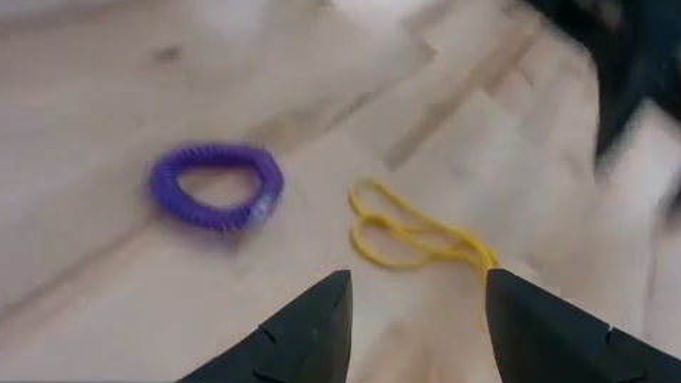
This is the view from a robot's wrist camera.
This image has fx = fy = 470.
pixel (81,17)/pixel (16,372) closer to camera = pixel (16,372)
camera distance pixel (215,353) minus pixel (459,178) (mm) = -120
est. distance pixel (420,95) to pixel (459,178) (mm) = 75
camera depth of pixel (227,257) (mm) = 190
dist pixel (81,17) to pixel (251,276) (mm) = 160
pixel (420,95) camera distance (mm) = 327
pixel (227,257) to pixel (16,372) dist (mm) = 74
